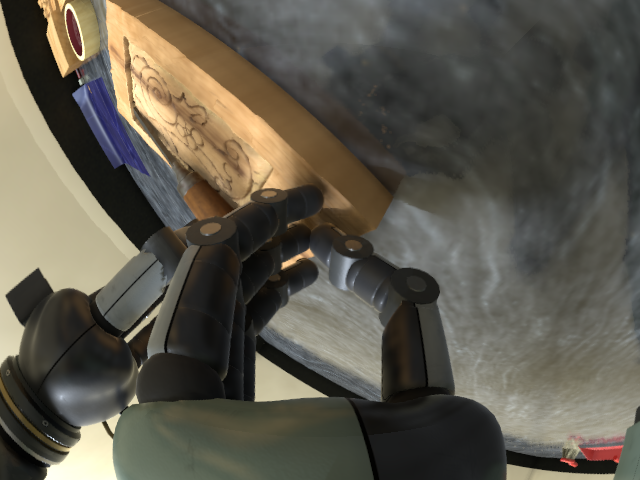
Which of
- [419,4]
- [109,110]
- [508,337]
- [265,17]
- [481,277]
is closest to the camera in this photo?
[419,4]

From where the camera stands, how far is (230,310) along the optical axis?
0.192 feet

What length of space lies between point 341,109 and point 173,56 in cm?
10.3

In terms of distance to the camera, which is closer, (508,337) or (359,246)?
(359,246)

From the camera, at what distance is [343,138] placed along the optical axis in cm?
12.7

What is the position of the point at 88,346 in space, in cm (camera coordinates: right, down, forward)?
(-9.9, 4.5, 6.8)

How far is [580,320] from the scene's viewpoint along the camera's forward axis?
104 millimetres

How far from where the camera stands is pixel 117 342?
84 mm

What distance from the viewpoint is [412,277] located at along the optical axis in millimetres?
95

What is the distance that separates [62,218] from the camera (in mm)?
337

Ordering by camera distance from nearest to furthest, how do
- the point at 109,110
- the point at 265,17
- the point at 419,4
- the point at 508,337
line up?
the point at 419,4, the point at 265,17, the point at 508,337, the point at 109,110

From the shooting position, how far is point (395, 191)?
135mm

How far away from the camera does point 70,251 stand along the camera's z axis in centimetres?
37.5

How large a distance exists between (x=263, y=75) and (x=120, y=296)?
134mm

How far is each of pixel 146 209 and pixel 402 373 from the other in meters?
0.695

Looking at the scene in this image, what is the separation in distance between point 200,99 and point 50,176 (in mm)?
502

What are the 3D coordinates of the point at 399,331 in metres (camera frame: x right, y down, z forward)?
(0.026, 0.030, 0.076)

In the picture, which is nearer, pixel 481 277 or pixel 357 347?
pixel 481 277

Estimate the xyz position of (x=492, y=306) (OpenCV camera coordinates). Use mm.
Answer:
(130, 50, 154)

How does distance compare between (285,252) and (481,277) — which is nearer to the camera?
(285,252)

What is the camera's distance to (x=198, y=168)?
0.186m

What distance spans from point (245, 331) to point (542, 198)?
14.6 centimetres

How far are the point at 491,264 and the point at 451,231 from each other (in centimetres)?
3.6
